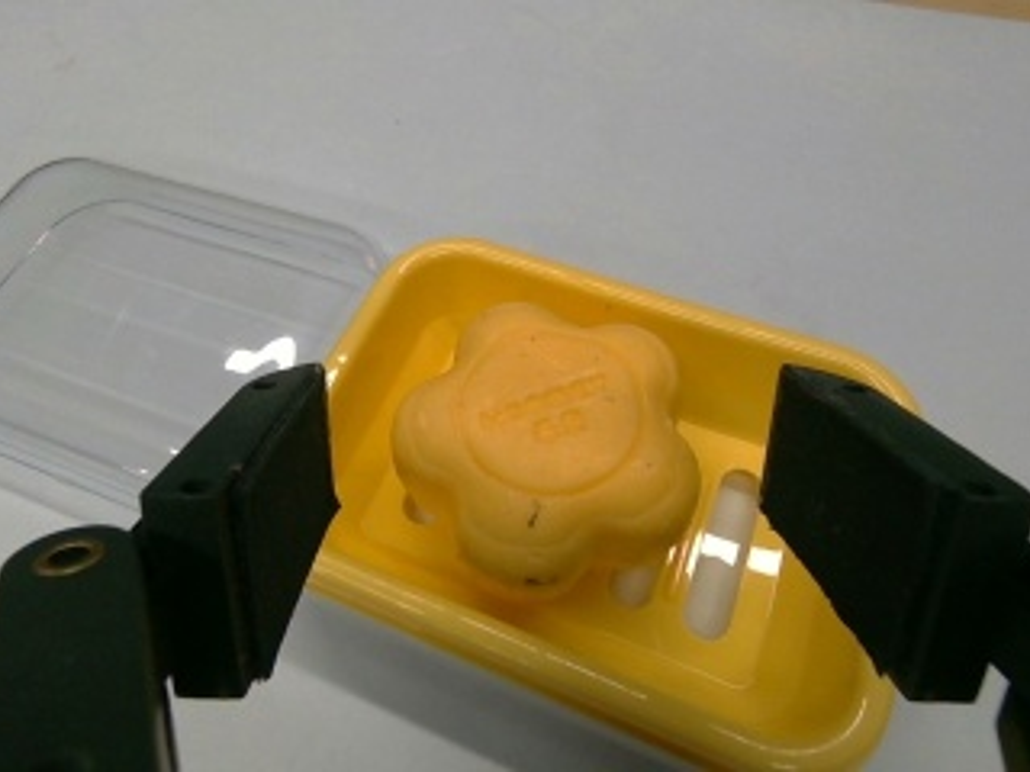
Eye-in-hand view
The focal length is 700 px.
Prompt: After mirroring the image top-to-bottom, is the yellow dish located at x=761, y=699 on the left or right side?
A) right
B) left
Response: A

Prompt: Would tapping the yellow dish located at x=761, y=699 from the right move it closer to the middle of the image?
A) no
B) yes
Response: B

